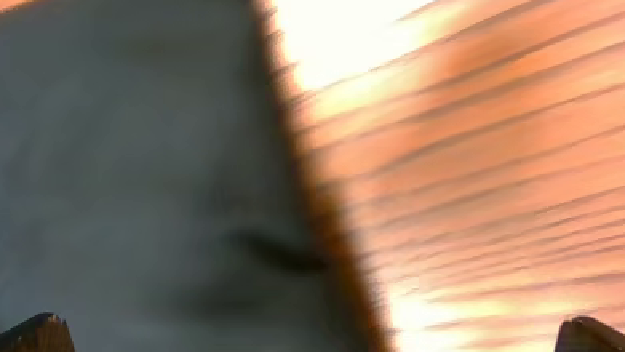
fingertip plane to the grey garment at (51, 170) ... 100 mm
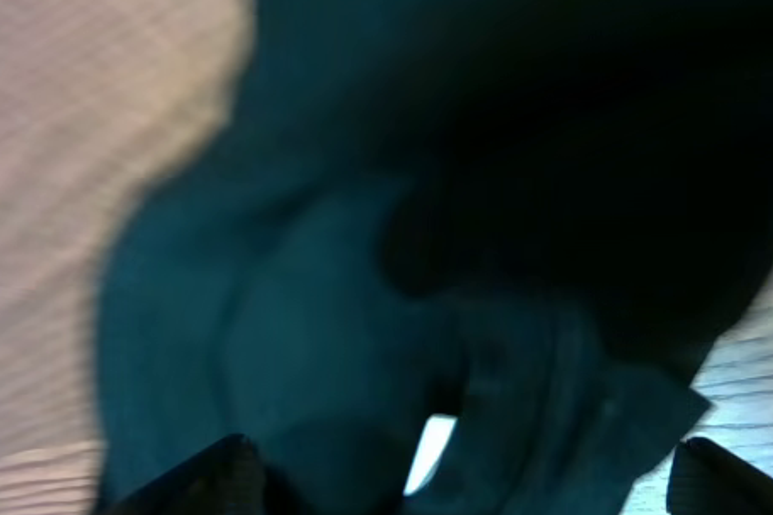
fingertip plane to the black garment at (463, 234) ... 84 mm
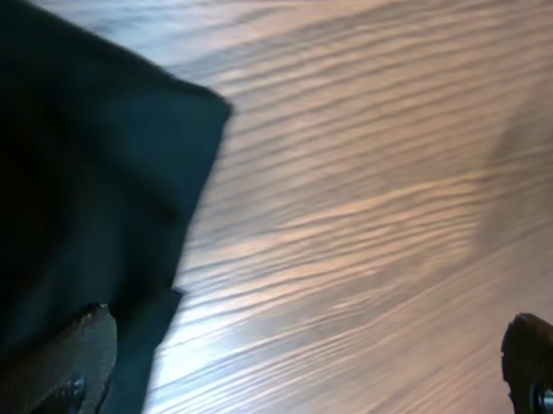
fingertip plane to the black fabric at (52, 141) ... 107 mm
